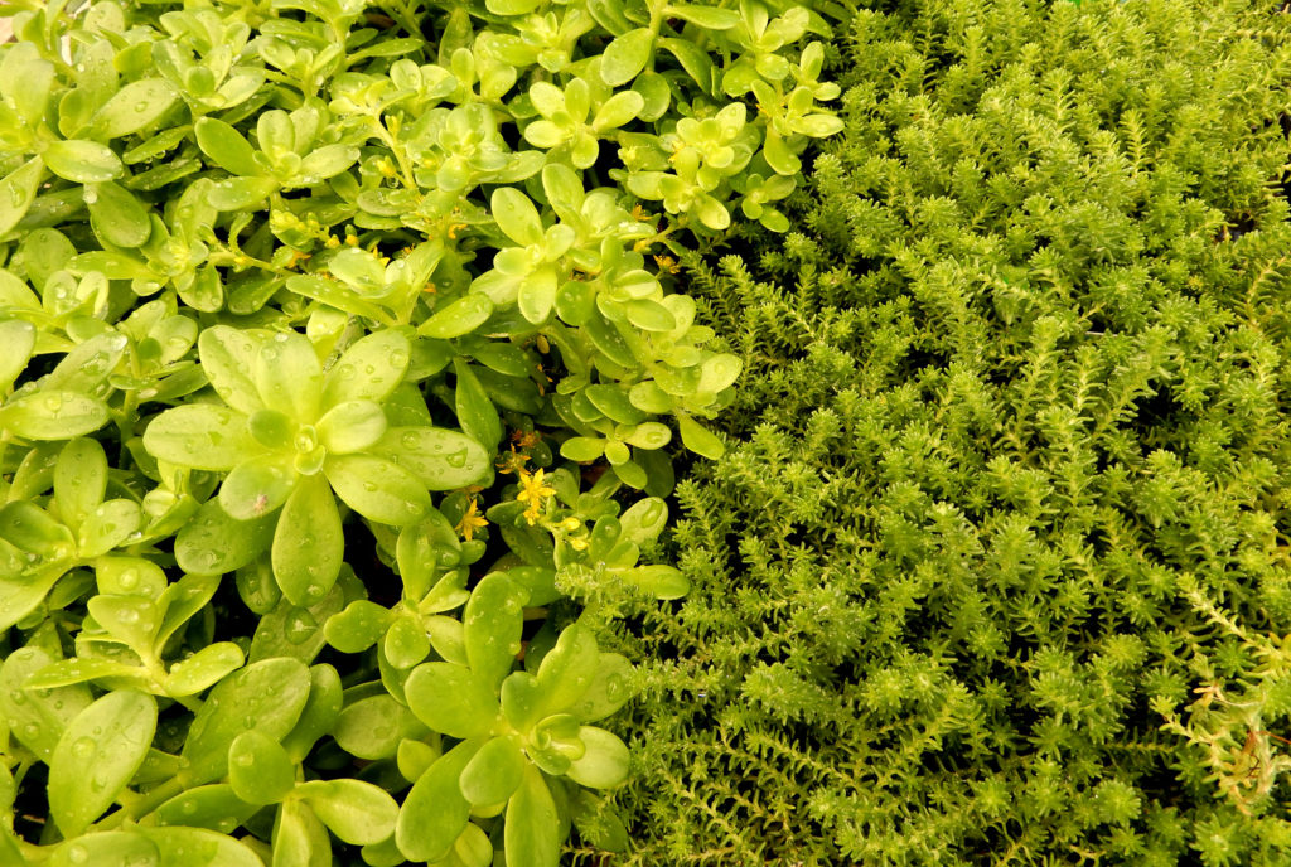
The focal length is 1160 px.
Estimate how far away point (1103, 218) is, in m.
0.223
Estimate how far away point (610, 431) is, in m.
0.237
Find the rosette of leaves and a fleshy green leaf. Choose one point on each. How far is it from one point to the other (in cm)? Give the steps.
Rosette of leaves: at (309, 447), depth: about 19.2 cm
Fleshy green leaf: at (98, 757), depth: about 18.0 cm
Gap across the image: about 5.6 cm
Depth gap = 19.2 - 18.0 = 1.2 cm
Distance = sqrt(gap across the image^2 + depth gap^2) = sqrt(5.6^2 + 1.2^2) = 5.7 cm
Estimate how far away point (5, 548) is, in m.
0.198
